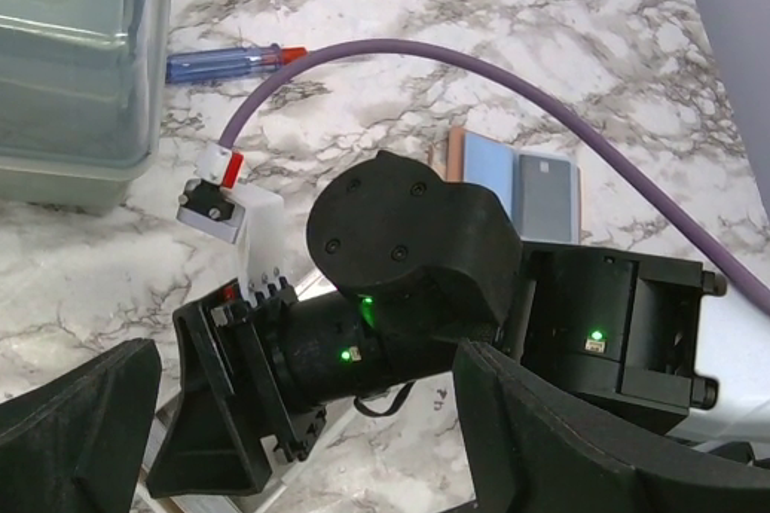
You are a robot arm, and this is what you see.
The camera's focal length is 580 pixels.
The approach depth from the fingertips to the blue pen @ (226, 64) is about 36.0 cm.
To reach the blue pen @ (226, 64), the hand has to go left.
